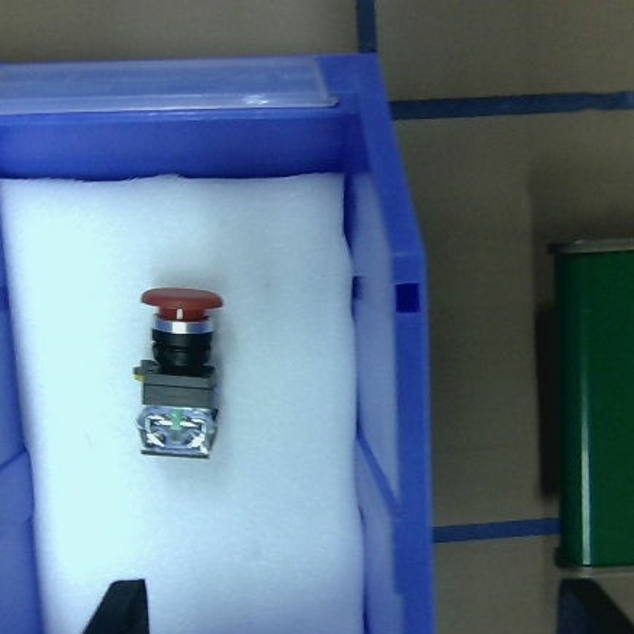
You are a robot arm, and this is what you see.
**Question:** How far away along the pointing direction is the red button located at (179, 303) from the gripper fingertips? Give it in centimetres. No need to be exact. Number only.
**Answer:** 15

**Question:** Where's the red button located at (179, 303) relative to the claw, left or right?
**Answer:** left

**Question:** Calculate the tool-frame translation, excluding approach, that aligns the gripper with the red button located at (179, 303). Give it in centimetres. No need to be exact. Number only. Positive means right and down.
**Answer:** [-7, -6]

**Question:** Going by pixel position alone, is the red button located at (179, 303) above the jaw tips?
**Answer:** yes

